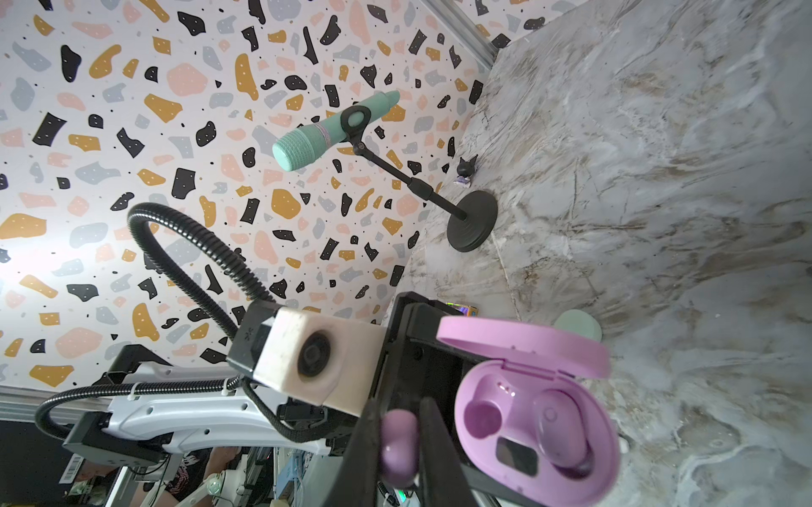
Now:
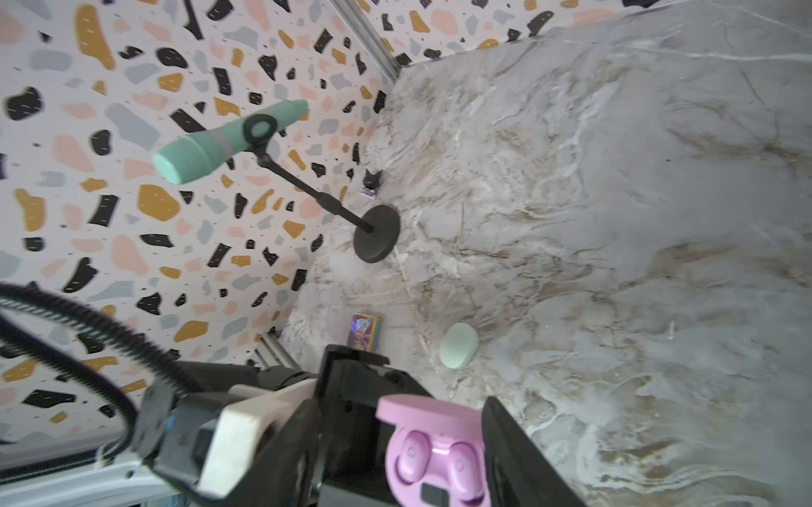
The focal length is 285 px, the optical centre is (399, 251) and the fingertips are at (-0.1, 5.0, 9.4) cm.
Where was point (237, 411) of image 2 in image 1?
[290, 310]
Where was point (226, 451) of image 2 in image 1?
[276, 345]
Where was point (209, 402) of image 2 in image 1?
[272, 307]
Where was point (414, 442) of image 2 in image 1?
[488, 384]
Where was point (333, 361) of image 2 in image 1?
[404, 307]
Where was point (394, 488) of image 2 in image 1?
[464, 443]
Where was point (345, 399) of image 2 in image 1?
[413, 341]
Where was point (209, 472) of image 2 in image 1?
[262, 364]
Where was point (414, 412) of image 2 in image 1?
[483, 324]
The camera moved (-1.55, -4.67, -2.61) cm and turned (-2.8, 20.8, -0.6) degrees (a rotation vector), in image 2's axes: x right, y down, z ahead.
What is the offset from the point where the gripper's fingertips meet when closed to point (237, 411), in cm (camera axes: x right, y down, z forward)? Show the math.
Same point in image 1: (290, 310)
Lens distortion: small
With the camera's turn undone = (290, 310) rotated by (2.8, -20.8, 0.6) degrees = (146, 306)
Shift in y = 306 − 411 = -105 px
Pixels from centre = 306 − 251 = 55 px
Depth = (focal length × move down − pixels from centre × move ahead) ÷ shift = (285 × (-4.67) − 55 × (-2.61)) ÷ (-105) = (-1330.95 − (-143.55)) ÷ (-105) = -1187.4 ÷ (-105) = 11.3 cm
Right of the camera ≈ -6.4 cm
Down from the camera ≈ 6.0 cm
From the fingertips = (right, down, depth) − fingertips = (-6.4, 6.0, 11.3) − (-0.1, 5.0, 9.4) = (-6.3, 1.0, 1.9) cm
If I closed now, would that point be between the fingertips? no
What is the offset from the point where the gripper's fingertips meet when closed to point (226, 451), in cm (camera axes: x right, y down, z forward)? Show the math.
Same point in image 1: (276, 345)
Lens distortion: small
With the camera's turn undone = (276, 345) rotated by (2.8, -20.8, 0.6) degrees = (125, 351)
Shift in x = 125 − 226 = -101 px
Pixels from centre = 125 − 399 = -274 px
Depth = (focal length × move right − pixels from centre × move ahead) ÷ shift = (285 × (-1.55) − (-274) × (-2.61)) ÷ (-101) = (-441.75 − 715.14) ÷ (-101) = -1156.89 ÷ (-101) = 11.5 cm
Right of the camera ≈ -7.0 cm
Down from the camera ≈ 7.6 cm
From the fingertips = (right, down, depth) − fingertips = (-7.0, 7.6, 11.5) − (-0.1, 5.0, 9.4) = (-6.9, 2.6, 2.1) cm
If I closed now, would that point be between the fingertips? no
